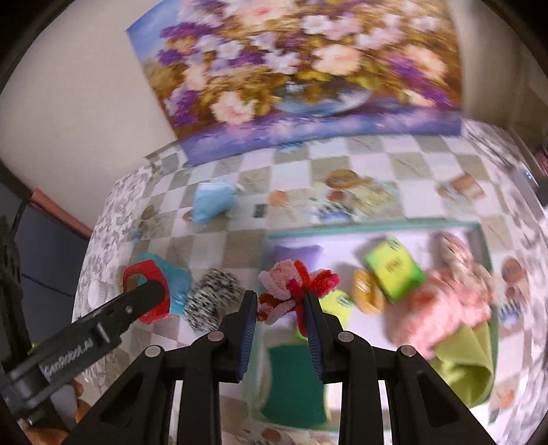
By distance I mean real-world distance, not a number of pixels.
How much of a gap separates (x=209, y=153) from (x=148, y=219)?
0.685 feet

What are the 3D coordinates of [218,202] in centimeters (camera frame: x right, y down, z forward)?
(-9.5, -6.2, 32.4)

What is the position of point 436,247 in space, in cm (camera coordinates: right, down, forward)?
(20.2, 0.8, 21.2)

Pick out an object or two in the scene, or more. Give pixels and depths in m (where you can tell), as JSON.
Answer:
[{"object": "dark green sponge", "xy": [295, 379], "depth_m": 0.181}, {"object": "pink cloth", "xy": [451, 301], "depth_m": 0.141}, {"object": "green box", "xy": [394, 269], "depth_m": 0.201}, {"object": "teal-rimmed tray", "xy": [376, 227], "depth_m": 0.231}, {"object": "red tape roll", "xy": [144, 274], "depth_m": 0.146}, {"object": "green cloth", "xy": [469, 359]}]

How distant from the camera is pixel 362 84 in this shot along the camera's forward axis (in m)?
0.252

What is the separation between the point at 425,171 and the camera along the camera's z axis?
25.6 cm

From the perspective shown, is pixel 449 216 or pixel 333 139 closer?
pixel 449 216

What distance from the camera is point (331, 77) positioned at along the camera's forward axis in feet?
0.839

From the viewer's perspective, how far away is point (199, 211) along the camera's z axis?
340 millimetres

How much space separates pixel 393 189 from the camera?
265mm

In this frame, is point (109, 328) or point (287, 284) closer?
point (109, 328)

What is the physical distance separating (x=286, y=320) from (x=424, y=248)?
0.642ft

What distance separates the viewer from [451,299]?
142mm

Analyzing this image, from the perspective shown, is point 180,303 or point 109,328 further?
point 180,303

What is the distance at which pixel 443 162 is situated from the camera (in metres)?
0.251

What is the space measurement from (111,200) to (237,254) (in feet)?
2.035

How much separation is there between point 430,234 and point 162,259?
356mm

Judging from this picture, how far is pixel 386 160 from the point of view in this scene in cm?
28.7
